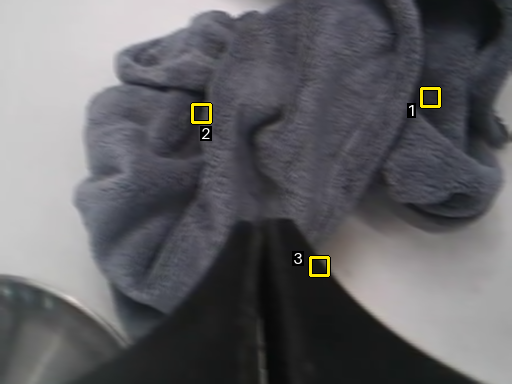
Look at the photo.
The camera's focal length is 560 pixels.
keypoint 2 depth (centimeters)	30.4
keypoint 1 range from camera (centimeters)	30.0
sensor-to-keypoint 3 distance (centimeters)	9.6
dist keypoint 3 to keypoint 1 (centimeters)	23.0
